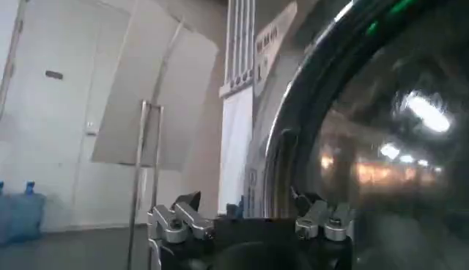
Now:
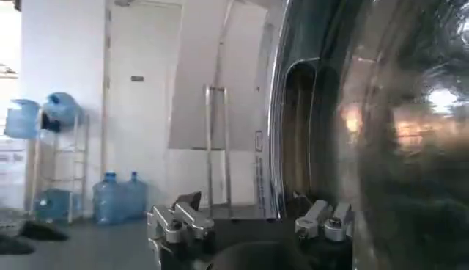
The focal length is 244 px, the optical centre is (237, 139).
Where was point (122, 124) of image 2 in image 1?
[22, 124]
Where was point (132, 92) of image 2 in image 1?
[44, 89]
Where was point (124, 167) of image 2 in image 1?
[18, 176]
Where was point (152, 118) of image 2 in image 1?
[65, 122]
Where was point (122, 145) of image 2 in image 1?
[18, 149]
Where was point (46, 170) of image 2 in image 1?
out of view
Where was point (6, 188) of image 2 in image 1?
out of view
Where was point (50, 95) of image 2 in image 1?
out of view
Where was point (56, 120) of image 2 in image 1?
out of view
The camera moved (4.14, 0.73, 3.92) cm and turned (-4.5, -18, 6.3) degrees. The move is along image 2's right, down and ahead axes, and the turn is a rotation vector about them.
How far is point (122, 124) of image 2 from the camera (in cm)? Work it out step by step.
Match in image 1: (22, 124)
Lens distortion: small
Corrected for the turn = (22, 124) rotated by (4.5, 18, -6.3) degrees = (130, 125)
Shift in x = 130 - 122 = 8 px, too small to triangulate
Depth by eye ~ 213.3 cm
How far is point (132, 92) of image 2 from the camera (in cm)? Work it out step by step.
Match in image 1: (44, 89)
Lens distortion: small
Corrected for the turn = (44, 89) rotated by (4.5, 18, -6.3) degrees = (140, 93)
Shift in x = 140 - 132 = 8 px, too small to triangulate
Depth by eye ~ 218.3 cm
